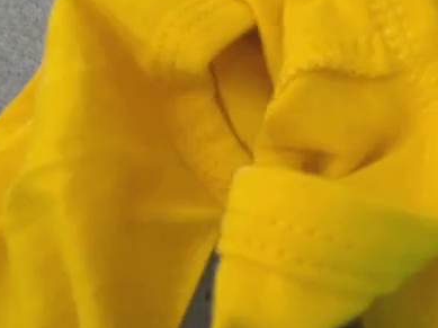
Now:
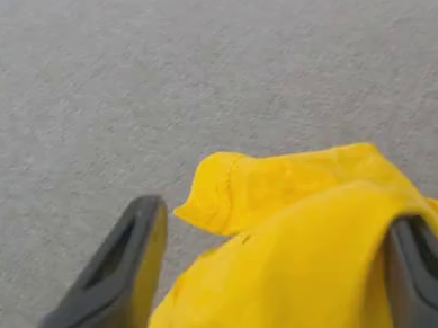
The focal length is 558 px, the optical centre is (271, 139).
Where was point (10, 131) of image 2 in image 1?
out of view
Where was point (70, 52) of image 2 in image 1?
out of view
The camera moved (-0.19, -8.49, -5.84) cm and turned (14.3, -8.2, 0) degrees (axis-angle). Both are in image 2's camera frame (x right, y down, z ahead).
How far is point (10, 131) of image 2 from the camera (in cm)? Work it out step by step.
Match in image 1: out of view, so can't triangulate
Depth by eye ≈ 36.9 cm
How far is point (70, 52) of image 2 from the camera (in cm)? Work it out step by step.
Match in image 1: out of view, so can't triangulate
Depth by eye ≈ 42.0 cm
